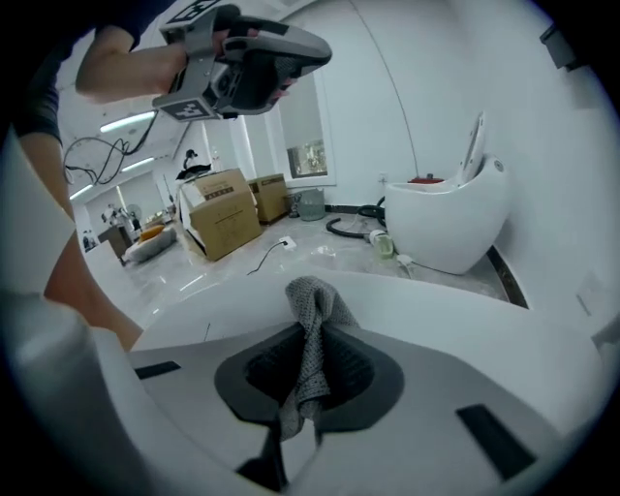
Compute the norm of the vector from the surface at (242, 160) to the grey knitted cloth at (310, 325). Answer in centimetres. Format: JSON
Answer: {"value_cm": 330.3}
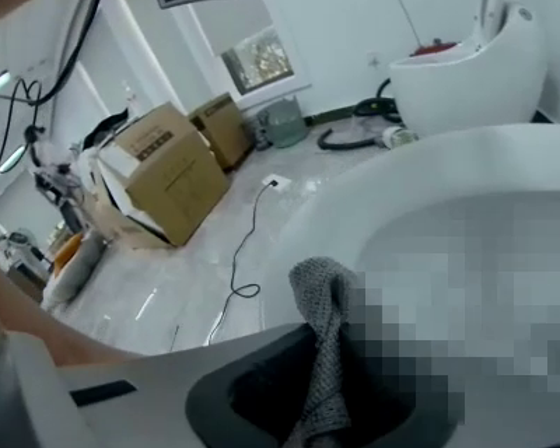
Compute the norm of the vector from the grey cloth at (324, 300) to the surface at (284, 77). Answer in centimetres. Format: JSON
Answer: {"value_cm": 216.0}
